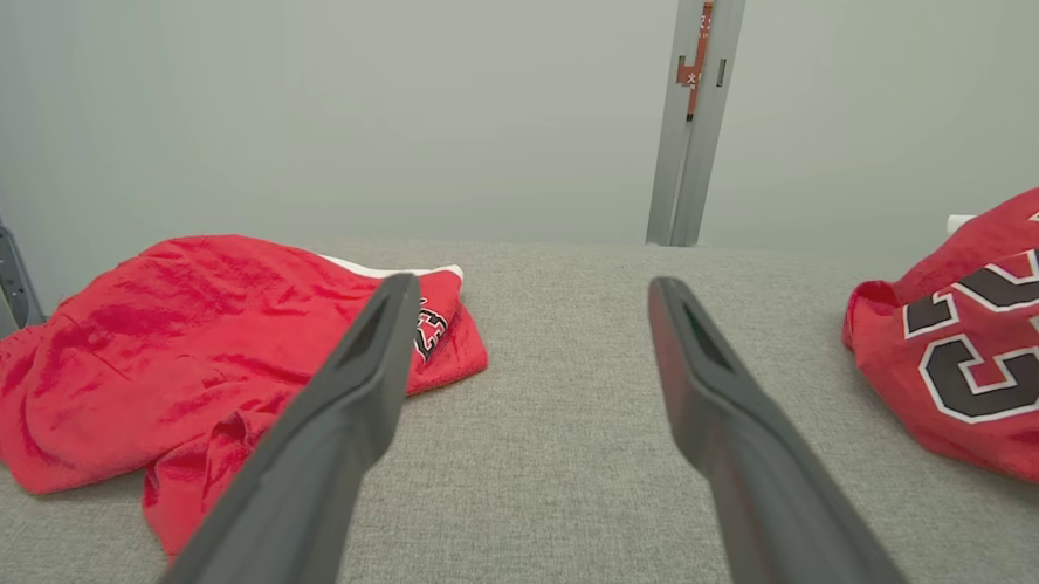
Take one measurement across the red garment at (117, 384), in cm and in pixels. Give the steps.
Actual size: about 19.4 cm
Opposite edges: (35, 493), (231, 235)
Size in the image = sqrt((231 - 35)^2 + (493 - 235)^2) = 324 px
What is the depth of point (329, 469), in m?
0.07
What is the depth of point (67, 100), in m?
0.75
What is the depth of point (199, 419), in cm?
25.5
